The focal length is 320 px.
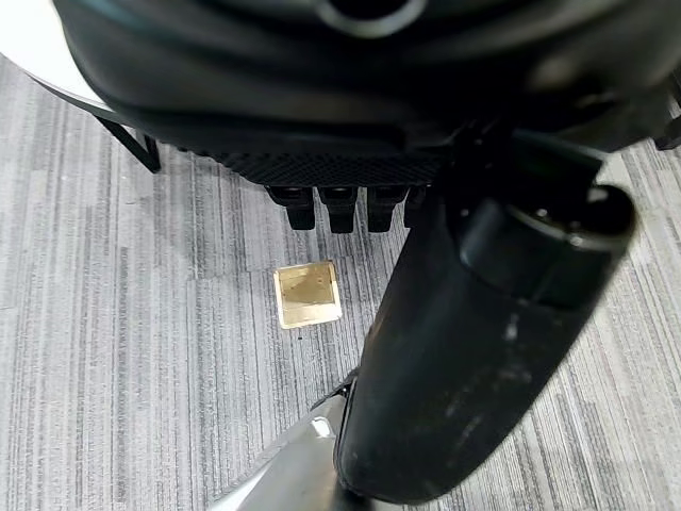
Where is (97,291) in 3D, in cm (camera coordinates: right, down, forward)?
(-49.4, 4.7, 61.5)

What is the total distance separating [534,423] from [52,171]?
108.4 centimetres

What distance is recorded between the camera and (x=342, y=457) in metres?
0.09

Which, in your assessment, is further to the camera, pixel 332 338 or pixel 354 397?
pixel 332 338

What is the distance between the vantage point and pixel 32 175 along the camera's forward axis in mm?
679

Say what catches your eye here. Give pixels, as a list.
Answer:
- small square brass-coloured plate [306, 296]

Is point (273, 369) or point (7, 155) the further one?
point (7, 155)

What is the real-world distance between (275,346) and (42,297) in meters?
0.46

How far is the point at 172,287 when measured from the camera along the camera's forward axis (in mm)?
620

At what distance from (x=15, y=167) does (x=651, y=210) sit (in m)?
1.37

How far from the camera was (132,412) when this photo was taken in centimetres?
56.2

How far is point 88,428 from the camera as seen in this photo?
1.812 feet

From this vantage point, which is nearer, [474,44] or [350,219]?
[474,44]

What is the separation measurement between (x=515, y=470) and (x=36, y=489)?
32.11 inches

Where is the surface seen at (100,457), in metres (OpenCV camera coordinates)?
(-0.434, 0.324, 0.542)

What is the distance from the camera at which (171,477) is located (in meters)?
0.54

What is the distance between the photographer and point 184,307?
0.61 meters

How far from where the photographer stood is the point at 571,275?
42 millimetres
